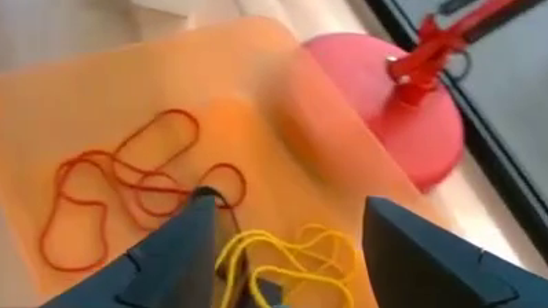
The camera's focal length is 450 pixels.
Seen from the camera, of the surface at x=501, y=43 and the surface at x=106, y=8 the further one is the surface at x=501, y=43.
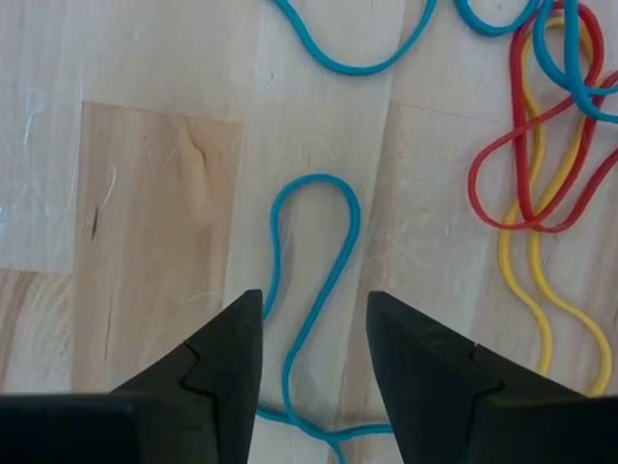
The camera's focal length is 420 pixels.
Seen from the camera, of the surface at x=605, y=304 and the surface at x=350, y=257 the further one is the surface at x=605, y=304.
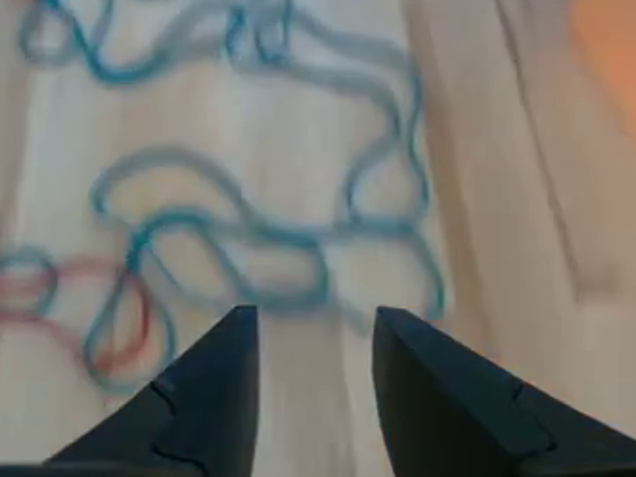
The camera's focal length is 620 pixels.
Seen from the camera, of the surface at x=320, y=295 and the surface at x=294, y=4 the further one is the surface at x=294, y=4.
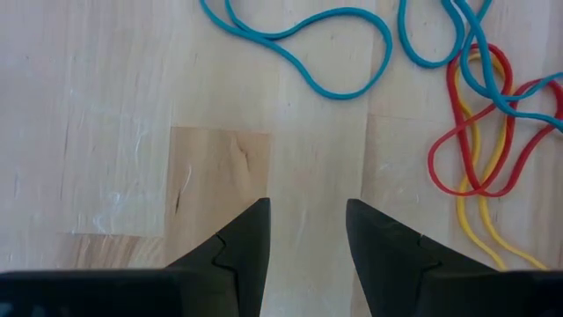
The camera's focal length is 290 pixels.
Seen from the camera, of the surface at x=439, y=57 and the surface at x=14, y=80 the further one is the surface at x=439, y=57.
